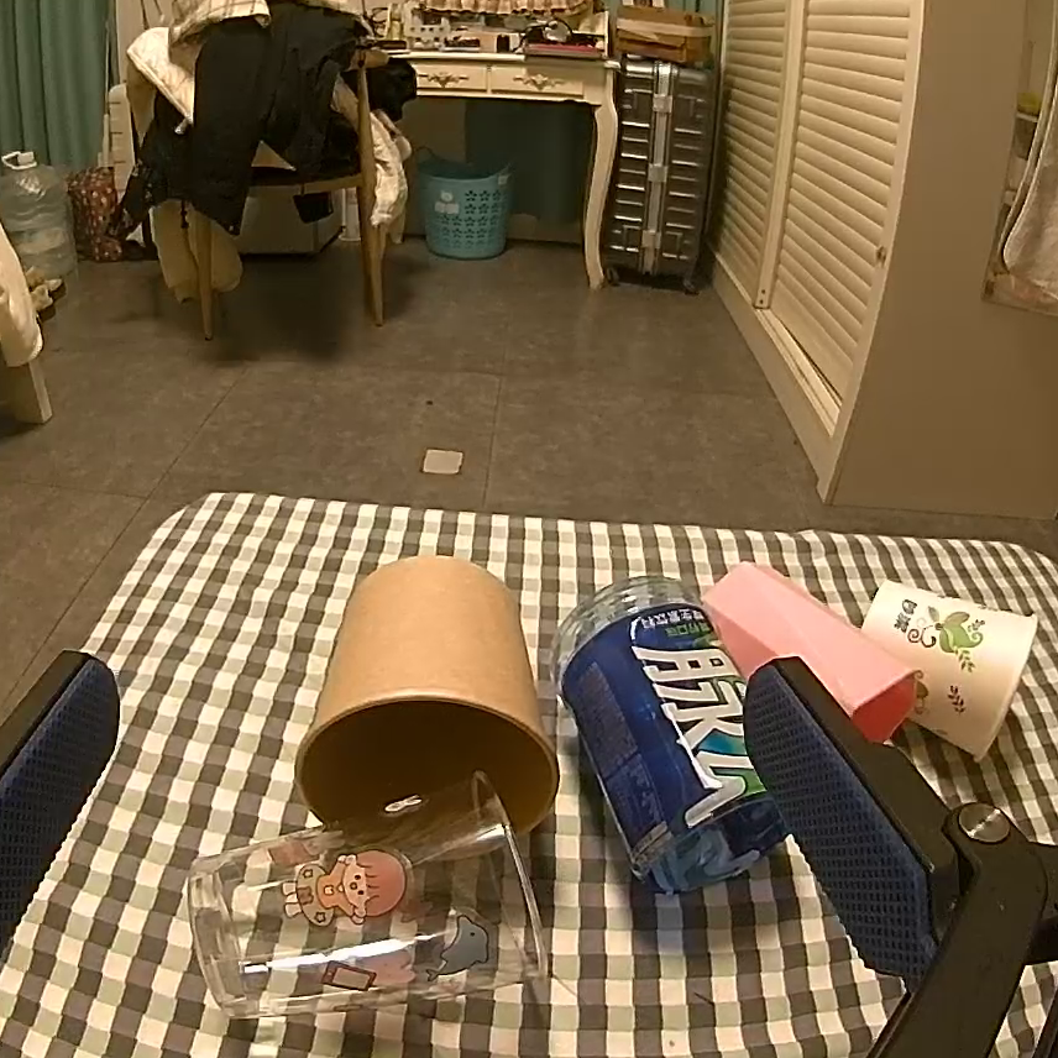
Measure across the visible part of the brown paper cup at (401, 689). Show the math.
Real size ≈ 6.9 cm
Opposite edges: (322, 686), (537, 696)
Size in the image = √((537 - 322)² + (696 - 686)²) = 215 px
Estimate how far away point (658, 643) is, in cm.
25.5
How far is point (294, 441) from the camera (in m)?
1.482
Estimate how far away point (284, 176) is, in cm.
176.8
